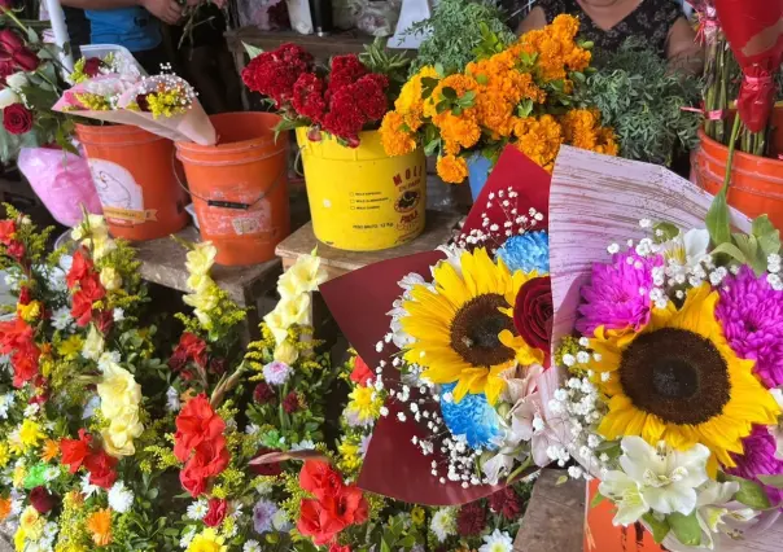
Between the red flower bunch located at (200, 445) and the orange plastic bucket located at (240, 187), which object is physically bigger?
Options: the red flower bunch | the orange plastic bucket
the orange plastic bucket
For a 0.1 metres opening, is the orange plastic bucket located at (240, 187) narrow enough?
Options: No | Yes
No
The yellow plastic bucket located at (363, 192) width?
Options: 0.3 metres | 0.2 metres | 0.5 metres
0.3 metres
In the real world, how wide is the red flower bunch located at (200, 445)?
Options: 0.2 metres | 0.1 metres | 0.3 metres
0.1 metres
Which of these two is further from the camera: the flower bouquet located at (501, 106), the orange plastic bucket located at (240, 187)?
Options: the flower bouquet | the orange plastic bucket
the orange plastic bucket
